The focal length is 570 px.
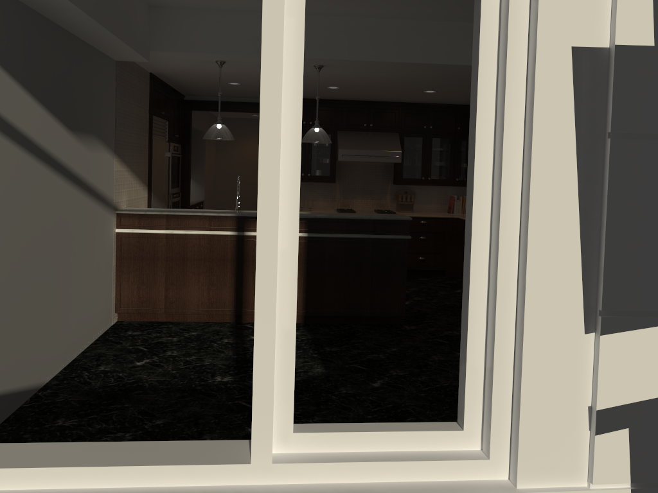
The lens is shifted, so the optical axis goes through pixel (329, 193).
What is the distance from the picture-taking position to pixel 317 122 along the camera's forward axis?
575 centimetres

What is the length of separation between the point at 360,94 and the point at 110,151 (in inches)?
146

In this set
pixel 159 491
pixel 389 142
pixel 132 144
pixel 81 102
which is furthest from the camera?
pixel 389 142

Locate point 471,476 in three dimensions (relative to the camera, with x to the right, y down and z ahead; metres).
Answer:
(0.44, 0.88, 1.76)

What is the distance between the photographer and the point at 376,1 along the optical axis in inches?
192

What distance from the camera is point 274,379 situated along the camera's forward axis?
1.69 metres

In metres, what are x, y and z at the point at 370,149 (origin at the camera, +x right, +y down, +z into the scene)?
(0.61, -0.63, 8.28)

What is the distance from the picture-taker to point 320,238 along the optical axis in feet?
18.2

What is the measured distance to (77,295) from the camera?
4460 mm

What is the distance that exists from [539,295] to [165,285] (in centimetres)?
441

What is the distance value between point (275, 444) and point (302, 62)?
1183mm

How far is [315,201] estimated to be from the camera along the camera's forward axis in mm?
8848

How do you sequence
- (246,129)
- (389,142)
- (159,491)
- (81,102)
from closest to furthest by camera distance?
(159,491) < (81,102) < (389,142) < (246,129)

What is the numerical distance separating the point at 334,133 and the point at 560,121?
6.90m

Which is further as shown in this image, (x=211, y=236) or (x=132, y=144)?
(x=132, y=144)

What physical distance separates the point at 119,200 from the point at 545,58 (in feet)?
15.3

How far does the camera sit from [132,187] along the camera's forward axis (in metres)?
5.94

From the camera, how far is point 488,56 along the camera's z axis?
1.77 meters

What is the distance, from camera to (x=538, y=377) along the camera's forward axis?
5.63ft

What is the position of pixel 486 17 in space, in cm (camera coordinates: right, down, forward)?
(49, -55, 177)

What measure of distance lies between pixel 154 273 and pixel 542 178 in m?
4.50

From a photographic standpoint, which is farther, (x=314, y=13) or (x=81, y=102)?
(x=314, y=13)
